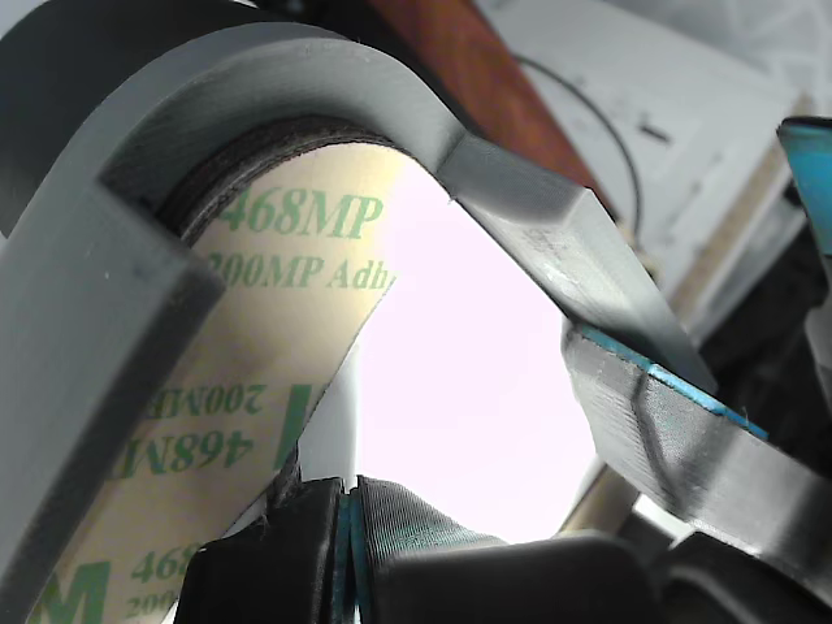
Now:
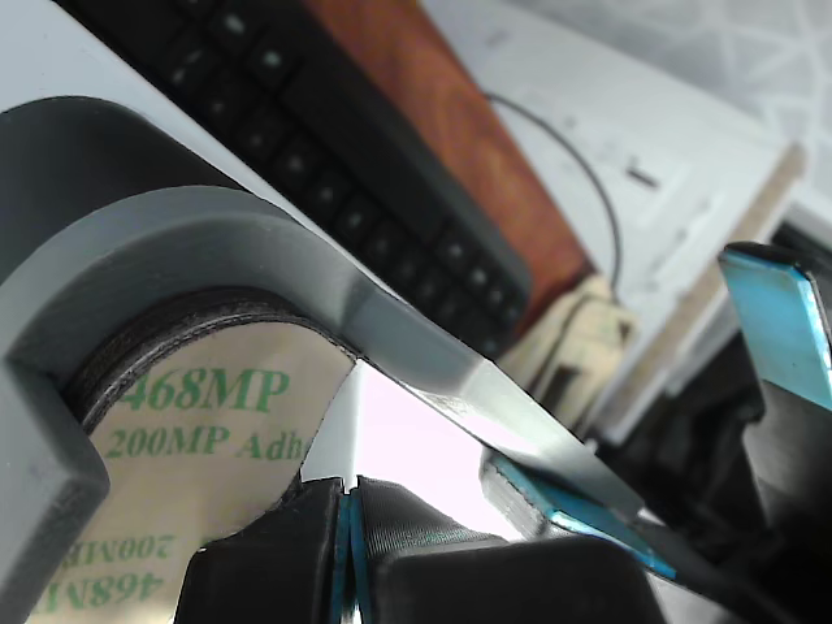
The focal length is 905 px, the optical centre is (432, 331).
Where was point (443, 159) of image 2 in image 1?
[466, 105]
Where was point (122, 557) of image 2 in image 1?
[209, 409]
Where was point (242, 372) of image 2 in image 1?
[343, 197]
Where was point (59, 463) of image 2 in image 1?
[172, 256]
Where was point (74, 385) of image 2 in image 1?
[168, 209]
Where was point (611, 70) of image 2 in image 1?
[619, 28]
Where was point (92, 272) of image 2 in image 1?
[192, 88]
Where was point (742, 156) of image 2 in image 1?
[753, 110]
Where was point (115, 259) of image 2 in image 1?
[215, 77]
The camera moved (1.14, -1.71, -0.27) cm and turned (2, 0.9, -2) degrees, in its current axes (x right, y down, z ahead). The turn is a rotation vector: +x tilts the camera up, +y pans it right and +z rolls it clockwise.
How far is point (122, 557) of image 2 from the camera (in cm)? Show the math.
Same point in image 1: (209, 409)
Lens distortion: too large to triangulate
Depth ≈ 10.5 cm
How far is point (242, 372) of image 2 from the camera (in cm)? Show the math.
Same point in image 1: (343, 197)
Lens distortion: small
With the camera's turn undone = (343, 197) rotated by (-2, -0.9, 2) degrees = (333, 226)
Disparity in y = 226 - 372 = -146 px
Pixels from centre = 226 - 331 = -105 px
Depth = (focal length × move down - pixels from centre × move ahead) / disparity = (905 × (-1.71) - (-105) × (-0.27)) / (-146) = (-1547.55 - 28.35) / (-146) = -1575.9 / (-146) = 10.8 cm
